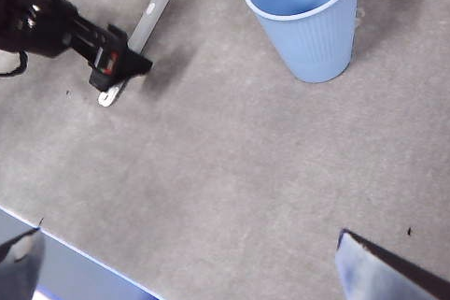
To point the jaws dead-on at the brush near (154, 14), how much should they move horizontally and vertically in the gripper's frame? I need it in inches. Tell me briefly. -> Move 1.7 inches left and 2.0 inches up.
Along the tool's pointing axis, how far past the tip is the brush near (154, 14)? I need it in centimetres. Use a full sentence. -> The forward offset of the brush near (154, 14) from the gripper's fingertips along the gripper's pointing direction is 39.2 centimetres.
